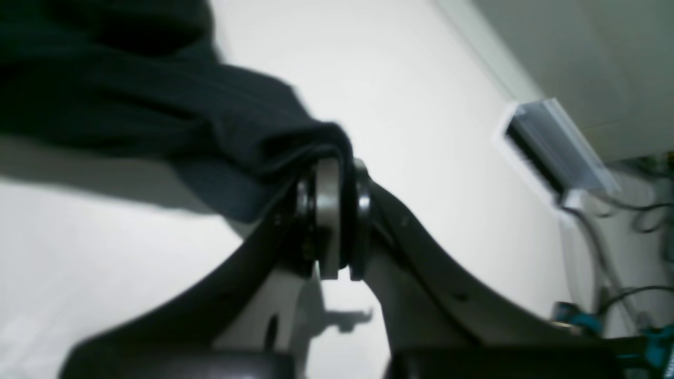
[request] Does the camera see the spot at pixel x=330, y=202 from a shorter distance than the spot at pixel x=580, y=218? Return a boolean.
[reply] true
[request] If I'm looking through this camera, how far away is the spot at pixel x=200, y=307?
[reply] 53 mm
[request] how far away is the spot at pixel x=588, y=223 from the camera in this shot
[reply] 526 mm
[request] I'm wondering how far the spot at pixel x=580, y=218 is from the spot at pixel x=330, y=202.
[reply] 616 mm
[request] The spot at pixel x=200, y=307 and the spot at pixel x=588, y=223: distance?
[reply] 680 mm
